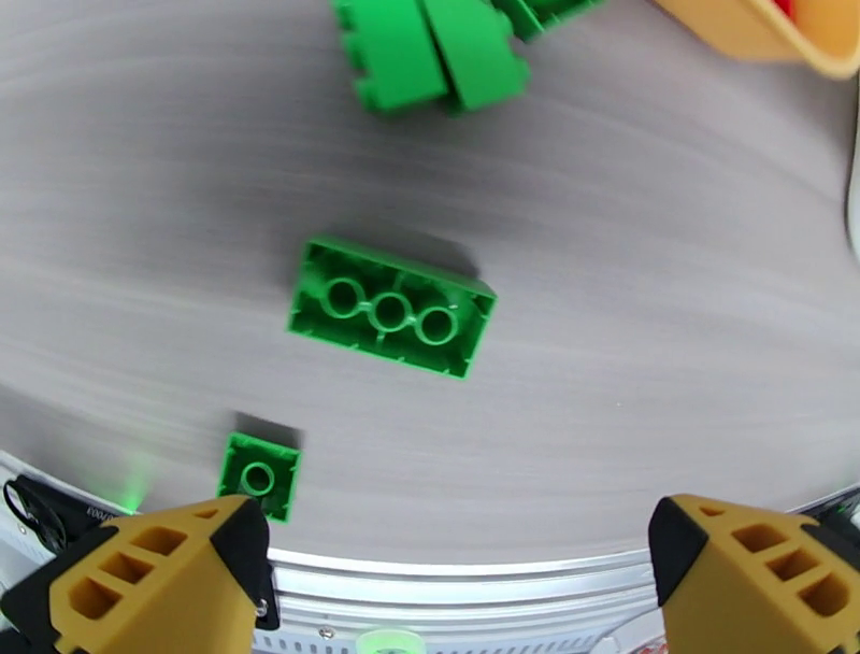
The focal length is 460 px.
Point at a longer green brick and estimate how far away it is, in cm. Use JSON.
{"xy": [392, 320], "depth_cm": 14.7}
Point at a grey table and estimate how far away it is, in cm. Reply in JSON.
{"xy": [646, 323], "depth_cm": 18.4}
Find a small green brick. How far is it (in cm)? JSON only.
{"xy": [259, 475], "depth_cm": 16.4}
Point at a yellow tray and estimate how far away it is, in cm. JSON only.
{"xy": [753, 28], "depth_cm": 9.6}
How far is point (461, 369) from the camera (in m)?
0.153
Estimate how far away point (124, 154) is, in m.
0.131
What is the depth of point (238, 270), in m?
0.153
